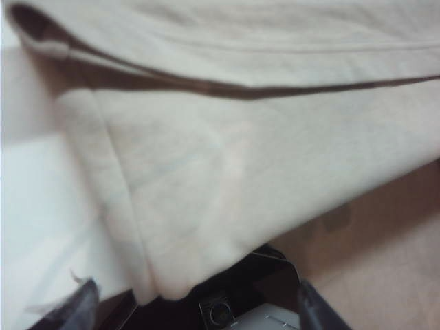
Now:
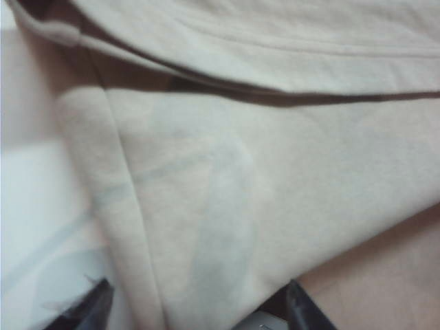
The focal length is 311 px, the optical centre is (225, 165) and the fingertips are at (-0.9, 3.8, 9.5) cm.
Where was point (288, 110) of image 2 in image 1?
[253, 102]
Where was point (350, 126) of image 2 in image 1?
[311, 114]
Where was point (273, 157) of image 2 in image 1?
[241, 142]
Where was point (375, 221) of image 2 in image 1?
[335, 193]
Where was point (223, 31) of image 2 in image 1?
[190, 39]
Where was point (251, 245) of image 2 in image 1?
[224, 215]
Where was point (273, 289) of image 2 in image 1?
[246, 250]
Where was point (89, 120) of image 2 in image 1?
[81, 116]
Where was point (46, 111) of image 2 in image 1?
[47, 110]
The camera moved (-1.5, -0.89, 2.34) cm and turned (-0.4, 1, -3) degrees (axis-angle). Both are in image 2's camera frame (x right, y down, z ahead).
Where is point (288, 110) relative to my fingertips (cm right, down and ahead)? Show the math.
In image 1: (253, 102)
Lens distortion: small
With the camera's turn undone = (253, 102) rotated by (0.4, -1, 3) degrees = (251, 101)
Shift in x = 251 − 288 = -37 px
Pixels from centre = 251 − 225 = 26 px
Depth = (focal length × move right − pixels from centre × move ahead) / shift = (311 × (-1.5) − 26 × 2.34) / (-37) = (-466.5 − 60.84) / (-37) = -527.34 / (-37) = 14.3 cm
Right of the camera = (x − centre x) × depth / focal length = (288 − 225) × 14.3 / 311 = 2.9 cm
Down from the camera = (y − centre y) × depth / focal length = (110 − 165) × 14.3 / 311 = -2.5 cm
From the fingertips = (right, down, depth) − fingertips = (2.9, -2.5, 14.3) − (-0.9, 3.8, 9.5) = (3.8, -6.3, 4.8) cm
Is that point where the fingertips would close? no
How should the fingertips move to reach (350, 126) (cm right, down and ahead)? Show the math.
In image 1: (311, 114)
Lens distortion: small
With the camera's turn undone = (311, 114) rotated by (0.4, -1, 3) degrees = (308, 116)
Shift in x = 308 − 350 = -42 px
Pixels from centre = 308 − 225 = 83 px
Depth = (focal length × move right − pixels from centre × move ahead) / shift = (311 × (-1.5) − 83 × 2.34) / (-42) = (-466.5 − 194.22) / (-42) = -660.72 / (-42) = 15.7 cm
Right of the camera = (x − centre x) × depth / focal length = (350 − 225) × 15.7 / 311 = 6.3 cm
Down from the camera = (y − centre y) × depth / focal length = (126 − 165) × 15.7 / 311 = -2.0 cm
From the fingertips = (right, down, depth) − fingertips = (6.3, -2.0, 15.7) − (-0.9, 3.8, 9.5) = (7.2, -5.8, 6.2) cm
Is that point where the fingertips would close? no
